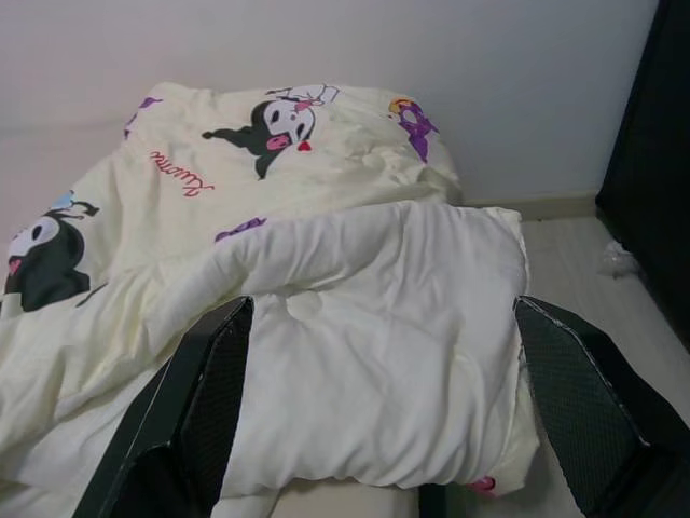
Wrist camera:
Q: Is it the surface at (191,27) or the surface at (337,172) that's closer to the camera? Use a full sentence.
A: For the surface at (191,27) versus the surface at (337,172), closer to the camera is the surface at (337,172).
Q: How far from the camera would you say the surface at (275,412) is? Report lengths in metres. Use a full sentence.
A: Relative to the camera, the surface at (275,412) sits at a depth of 0.363 metres.
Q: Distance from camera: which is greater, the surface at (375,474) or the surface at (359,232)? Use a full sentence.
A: Seen from the camera, of the surface at (375,474) and the surface at (359,232) the further one is the surface at (359,232).
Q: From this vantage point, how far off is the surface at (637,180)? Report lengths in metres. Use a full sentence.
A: In this image, the depth of the surface at (637,180) is roughly 0.921 metres.
